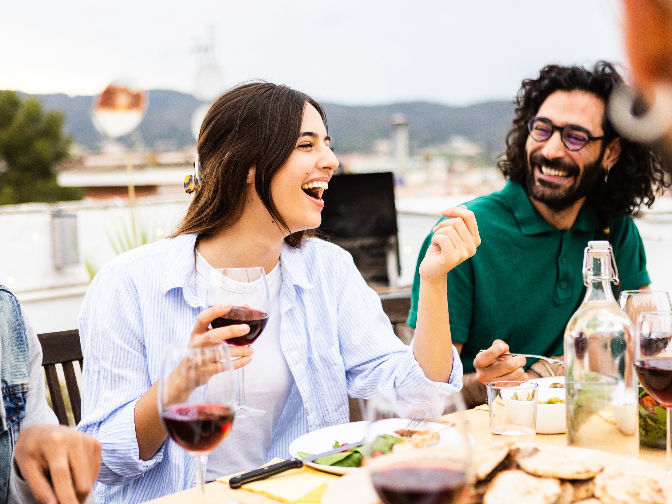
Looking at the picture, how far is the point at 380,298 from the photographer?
101 inches

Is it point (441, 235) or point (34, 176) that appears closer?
point (441, 235)

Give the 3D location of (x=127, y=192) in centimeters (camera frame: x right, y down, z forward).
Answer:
(-887, -255, 2660)

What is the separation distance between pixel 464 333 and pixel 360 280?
51 centimetres

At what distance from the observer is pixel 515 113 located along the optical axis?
288 centimetres

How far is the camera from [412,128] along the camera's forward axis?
34404mm

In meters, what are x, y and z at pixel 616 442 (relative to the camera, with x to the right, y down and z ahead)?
(0.53, 0.36, 1.17)

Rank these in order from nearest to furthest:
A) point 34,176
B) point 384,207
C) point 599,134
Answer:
point 599,134, point 384,207, point 34,176

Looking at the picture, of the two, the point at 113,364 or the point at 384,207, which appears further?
the point at 384,207

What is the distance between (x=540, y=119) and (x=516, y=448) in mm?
1859

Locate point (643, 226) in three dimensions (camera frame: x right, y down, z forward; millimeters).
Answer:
(2031, -170, 4120)

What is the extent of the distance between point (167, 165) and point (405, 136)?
1431 cm

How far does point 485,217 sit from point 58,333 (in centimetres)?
160

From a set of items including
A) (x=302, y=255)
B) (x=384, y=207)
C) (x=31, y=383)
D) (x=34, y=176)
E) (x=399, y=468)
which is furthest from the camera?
(x=34, y=176)

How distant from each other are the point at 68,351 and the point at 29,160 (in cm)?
3638

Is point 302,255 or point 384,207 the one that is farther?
point 384,207

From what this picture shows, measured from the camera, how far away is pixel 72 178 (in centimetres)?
2435

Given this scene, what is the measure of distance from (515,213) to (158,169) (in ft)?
66.9

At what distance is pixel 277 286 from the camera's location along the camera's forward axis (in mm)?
1976

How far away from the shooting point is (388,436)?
0.71m

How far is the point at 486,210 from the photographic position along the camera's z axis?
252 cm

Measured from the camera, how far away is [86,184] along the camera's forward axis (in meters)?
24.2

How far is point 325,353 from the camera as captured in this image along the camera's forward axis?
6.19 ft
